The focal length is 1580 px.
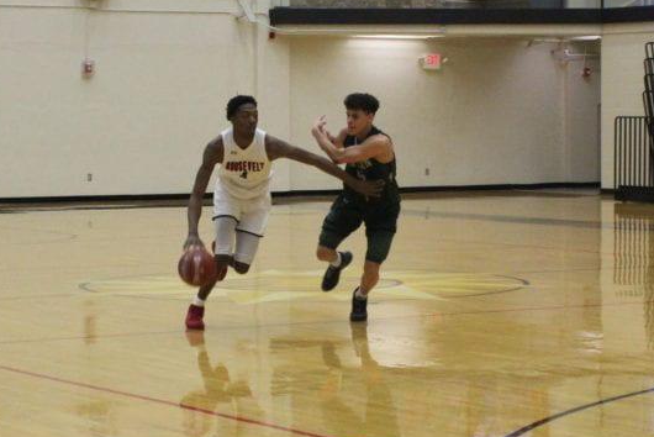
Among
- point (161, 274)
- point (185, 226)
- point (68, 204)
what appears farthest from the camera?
point (68, 204)

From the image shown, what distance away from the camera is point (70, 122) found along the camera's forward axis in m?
27.0

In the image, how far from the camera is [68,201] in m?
27.1

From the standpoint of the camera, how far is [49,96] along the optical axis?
2684 cm

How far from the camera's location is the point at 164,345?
9868 millimetres

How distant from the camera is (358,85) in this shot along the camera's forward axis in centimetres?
2941

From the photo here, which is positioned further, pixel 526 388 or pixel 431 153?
pixel 431 153

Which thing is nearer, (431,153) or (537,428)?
(537,428)

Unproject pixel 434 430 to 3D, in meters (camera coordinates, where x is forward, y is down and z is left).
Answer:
(7.08, 0.94, -0.48)

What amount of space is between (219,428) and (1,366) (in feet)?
7.67

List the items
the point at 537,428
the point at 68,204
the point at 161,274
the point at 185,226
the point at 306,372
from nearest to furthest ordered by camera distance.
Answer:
the point at 537,428, the point at 306,372, the point at 161,274, the point at 185,226, the point at 68,204

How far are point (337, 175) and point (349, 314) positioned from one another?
131cm

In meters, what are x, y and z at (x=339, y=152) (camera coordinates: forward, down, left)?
(10.60, -0.44, -0.09)

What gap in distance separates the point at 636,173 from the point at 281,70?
21.5 feet

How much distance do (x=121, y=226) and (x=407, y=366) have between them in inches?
486

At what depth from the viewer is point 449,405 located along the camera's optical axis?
7693 mm

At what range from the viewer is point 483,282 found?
13.5m

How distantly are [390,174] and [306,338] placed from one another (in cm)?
150

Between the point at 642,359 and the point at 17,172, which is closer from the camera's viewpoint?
the point at 642,359

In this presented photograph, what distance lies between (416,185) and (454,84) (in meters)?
2.09

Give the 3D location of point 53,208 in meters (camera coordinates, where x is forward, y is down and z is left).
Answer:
(25.65, -0.17, 4.40)

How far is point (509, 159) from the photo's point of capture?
30.9 m

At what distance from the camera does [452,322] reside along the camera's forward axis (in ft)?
35.7
